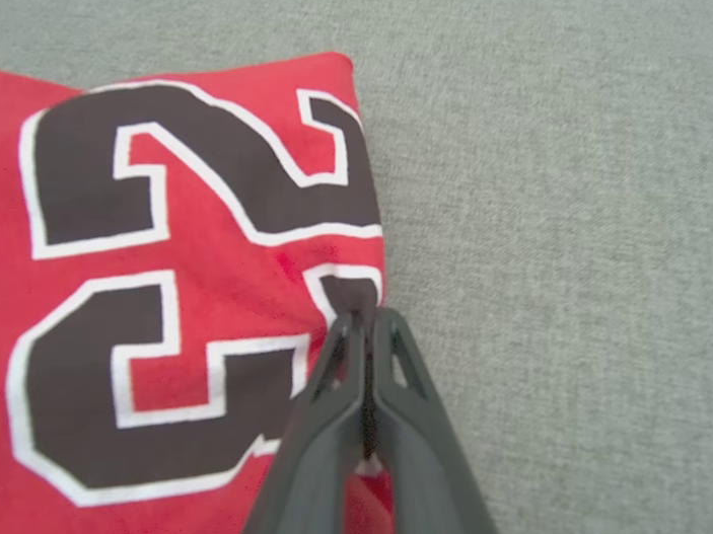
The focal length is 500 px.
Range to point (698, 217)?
The depth is 0.137 metres.

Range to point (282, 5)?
The depth is 0.195 metres.

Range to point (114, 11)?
The depth is 0.196 metres.

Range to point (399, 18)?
The depth is 0.187 metres.

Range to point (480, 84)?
The depth is 0.167 metres.

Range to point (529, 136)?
The depth is 0.153 metres.

